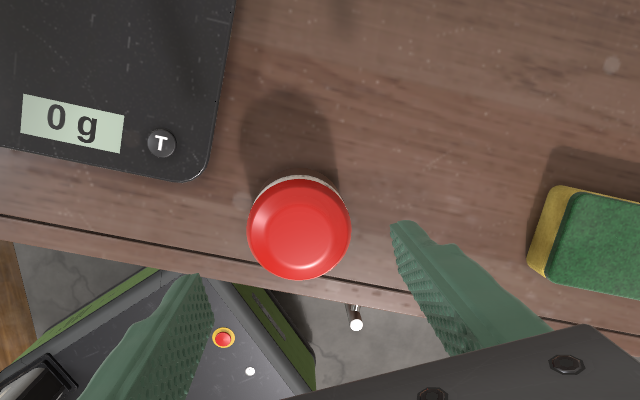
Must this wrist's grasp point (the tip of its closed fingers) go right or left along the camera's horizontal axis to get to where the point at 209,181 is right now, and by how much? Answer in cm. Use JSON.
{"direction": "left", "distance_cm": 6.8}

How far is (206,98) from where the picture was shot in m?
0.261

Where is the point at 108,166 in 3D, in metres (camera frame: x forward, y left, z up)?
(0.267, 0.134, 0.021)

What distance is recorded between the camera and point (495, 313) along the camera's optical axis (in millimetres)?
97

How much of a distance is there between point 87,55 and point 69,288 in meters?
1.083

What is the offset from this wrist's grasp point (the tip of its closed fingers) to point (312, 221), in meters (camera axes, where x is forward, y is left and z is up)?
(0.054, -0.004, 0.020)

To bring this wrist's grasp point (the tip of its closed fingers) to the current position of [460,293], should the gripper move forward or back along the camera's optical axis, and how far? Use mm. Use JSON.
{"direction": "back", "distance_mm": 72}

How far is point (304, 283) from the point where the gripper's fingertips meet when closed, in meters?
0.133

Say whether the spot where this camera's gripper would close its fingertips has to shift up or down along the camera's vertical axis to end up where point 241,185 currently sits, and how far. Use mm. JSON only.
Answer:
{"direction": "up", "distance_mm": 42}

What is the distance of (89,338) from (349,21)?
34.84 inches

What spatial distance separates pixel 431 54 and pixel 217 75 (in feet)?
0.461

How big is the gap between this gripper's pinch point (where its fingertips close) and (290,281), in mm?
133

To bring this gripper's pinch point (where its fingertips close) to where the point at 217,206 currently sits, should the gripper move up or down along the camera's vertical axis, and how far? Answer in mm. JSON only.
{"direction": "up", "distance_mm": 27}

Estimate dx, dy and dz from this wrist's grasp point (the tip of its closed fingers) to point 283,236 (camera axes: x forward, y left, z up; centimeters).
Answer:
(5.5, 1.2, 1.1)

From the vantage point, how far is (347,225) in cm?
24.3

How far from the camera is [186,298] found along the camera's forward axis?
158mm

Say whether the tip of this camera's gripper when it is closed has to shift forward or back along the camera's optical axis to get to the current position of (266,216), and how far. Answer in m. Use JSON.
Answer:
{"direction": "forward", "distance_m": 0.053}

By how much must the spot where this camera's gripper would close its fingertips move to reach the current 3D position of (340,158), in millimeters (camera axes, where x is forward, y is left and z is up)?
(109, -23, 61)

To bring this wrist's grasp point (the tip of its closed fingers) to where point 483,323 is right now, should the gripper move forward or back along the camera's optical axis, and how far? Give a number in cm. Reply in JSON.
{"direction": "back", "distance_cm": 8.7}

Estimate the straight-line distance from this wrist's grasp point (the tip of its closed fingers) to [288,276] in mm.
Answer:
65
